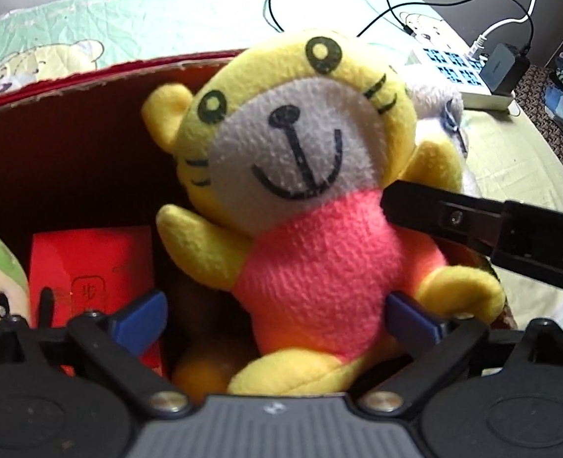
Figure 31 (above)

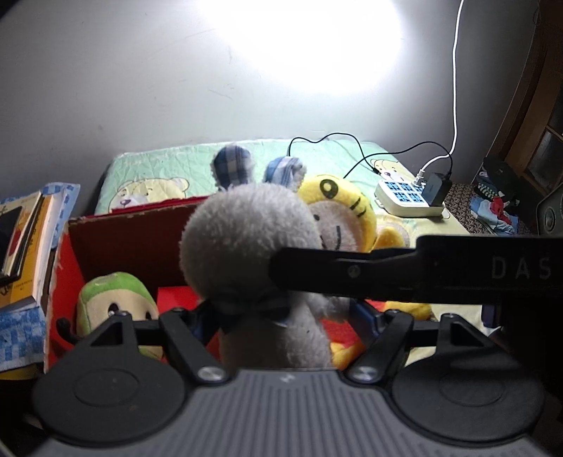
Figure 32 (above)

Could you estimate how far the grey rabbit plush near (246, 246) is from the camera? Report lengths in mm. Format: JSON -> {"result_mm": 106}
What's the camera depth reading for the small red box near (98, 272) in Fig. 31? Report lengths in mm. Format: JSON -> {"result_mm": 191}
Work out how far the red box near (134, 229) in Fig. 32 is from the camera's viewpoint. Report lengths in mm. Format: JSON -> {"result_mm": 212}
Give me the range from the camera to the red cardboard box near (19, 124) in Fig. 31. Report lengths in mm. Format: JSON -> {"result_mm": 147}
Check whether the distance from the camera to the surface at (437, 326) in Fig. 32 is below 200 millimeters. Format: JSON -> {"result": true}
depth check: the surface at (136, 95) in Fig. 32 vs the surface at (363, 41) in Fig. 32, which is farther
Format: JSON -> {"result": "surface at (363, 41) in Fig. 32"}
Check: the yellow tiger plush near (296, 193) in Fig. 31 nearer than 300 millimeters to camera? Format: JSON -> {"result": true}
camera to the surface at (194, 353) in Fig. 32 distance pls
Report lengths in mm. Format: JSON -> {"result_mm": 69}
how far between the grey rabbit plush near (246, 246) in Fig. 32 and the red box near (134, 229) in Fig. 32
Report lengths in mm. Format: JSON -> {"result_mm": 166}
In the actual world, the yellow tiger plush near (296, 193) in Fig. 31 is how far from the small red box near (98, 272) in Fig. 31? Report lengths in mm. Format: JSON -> {"result_mm": 127}
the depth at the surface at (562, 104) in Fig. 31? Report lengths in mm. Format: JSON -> {"result_mm": 714}
